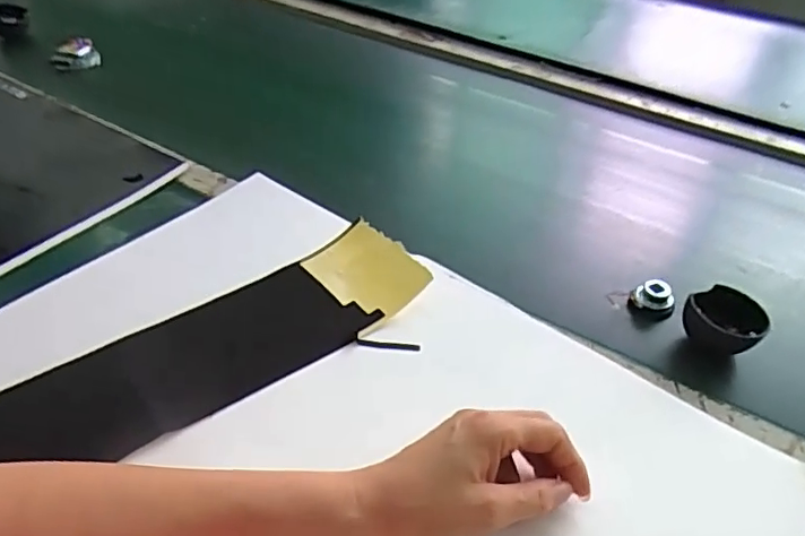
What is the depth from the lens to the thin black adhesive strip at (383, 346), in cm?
49.5
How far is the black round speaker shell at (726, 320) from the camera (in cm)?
50.3
